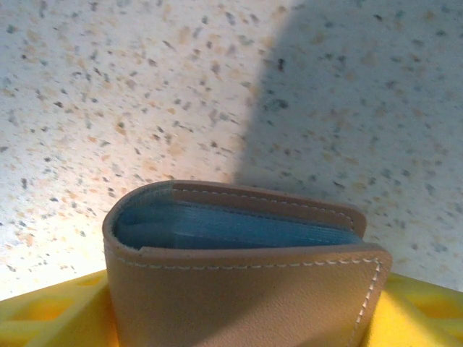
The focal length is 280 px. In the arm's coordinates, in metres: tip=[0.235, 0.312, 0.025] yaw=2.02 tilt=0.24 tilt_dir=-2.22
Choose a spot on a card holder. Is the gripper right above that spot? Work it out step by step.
Card holder: at (215, 264)
Where the gripper would land: (236, 281)
Offset right in the picture ≈ -0.001 m
Offset up in the picture ≈ 0.024 m
Picture right, in the arm's axes = (cos(yaw), sin(yaw)) = (cos(2.02), sin(2.02)) = (-0.434, 0.901)
Picture up, in the arm's axes = (-sin(yaw), cos(yaw)) = (-0.901, -0.434)
Move = offset right * picture right + offset up * picture up = -0.001 * (-0.434, 0.901) + 0.024 * (-0.901, -0.434) = (-0.021, -0.011) m
New position = tip + move = (0.235, 0.312) + (-0.021, -0.011) = (0.214, 0.301) m
Length of the move = sqrt((-0.021)^2 + (-0.011)^2) = 0.024 m
Lined up (within 0.02 m)? 0.024 >= 0.02, so no
